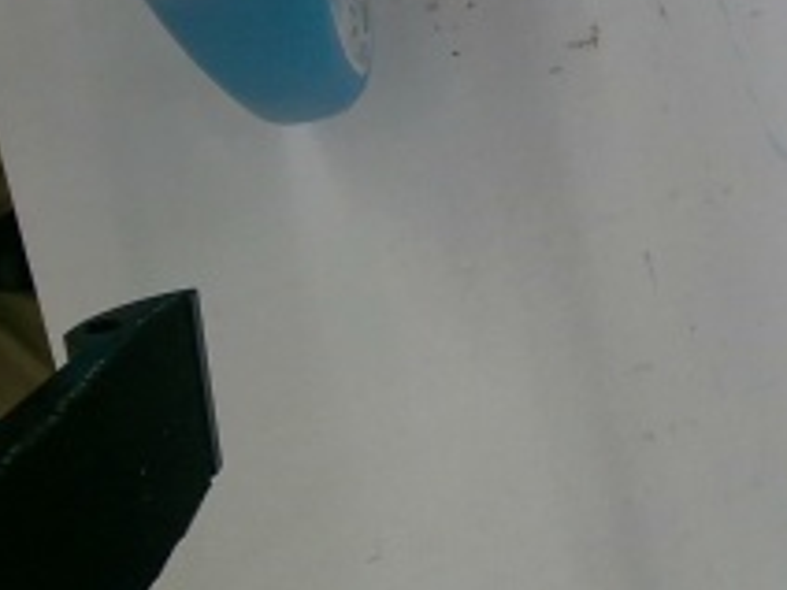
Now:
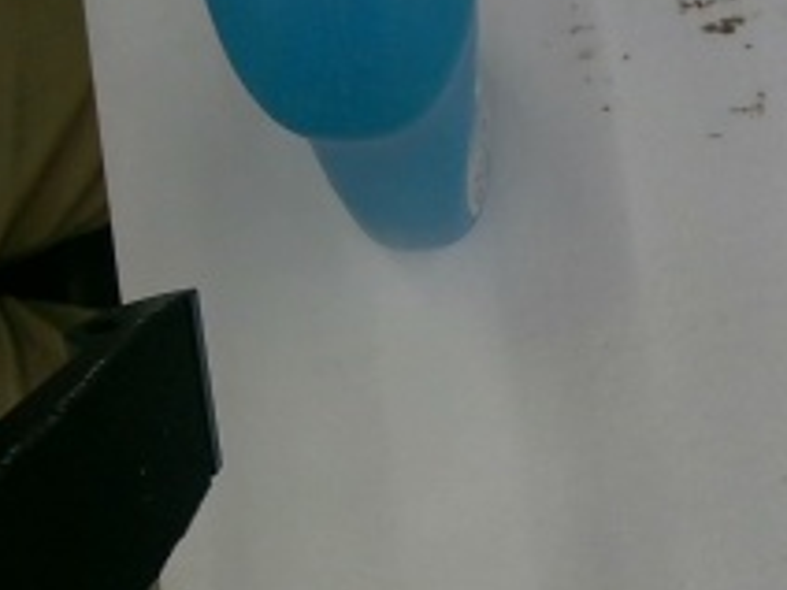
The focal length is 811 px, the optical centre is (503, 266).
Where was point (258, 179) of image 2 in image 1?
[143, 148]
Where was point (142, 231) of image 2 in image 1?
[43, 205]
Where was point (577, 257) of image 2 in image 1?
[440, 192]
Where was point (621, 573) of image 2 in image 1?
[500, 463]
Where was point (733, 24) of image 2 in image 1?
out of view
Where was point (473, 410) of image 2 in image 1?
[358, 335]
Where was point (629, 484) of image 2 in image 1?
[501, 386]
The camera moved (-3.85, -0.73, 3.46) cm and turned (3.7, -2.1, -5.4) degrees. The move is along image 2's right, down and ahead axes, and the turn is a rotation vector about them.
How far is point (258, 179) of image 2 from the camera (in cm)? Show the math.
Match in image 1: (143, 148)
Lens distortion: small
With the camera's turn undone = (143, 148) rotated by (-3.7, 2.1, 5.4) degrees = (191, 171)
Parallax in x = 191 − 258 = -67 px
Pixels from centre = 191 − 503 = -312 px
Depth = (focal length × move right − pixels from centre × move ahead) / parallax = (811 × (-3.85) − (-312) × 3.46) / (-67) = (-3122.35 − (-1079.52)) / (-67) = -2042.83 / (-67) = 30.5 cm
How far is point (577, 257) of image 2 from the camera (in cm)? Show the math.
Match in image 1: (440, 192)
Lens distortion: small
With the camera's turn undone = (440, 192) rotated by (-3.7, 2.1, 5.4) degrees = (475, 240)
Parallax in x = 475 − 577 = -102 px
Pixels from centre = 475 − 503 = -28 px
Depth = (focal length × move right − pixels from centre × move ahead) / parallax = (811 × (-3.85) − (-28) × 3.46) / (-102) = (-3122.35 − (-96.88)) / (-102) = -3025.47 / (-102) = 29.7 cm
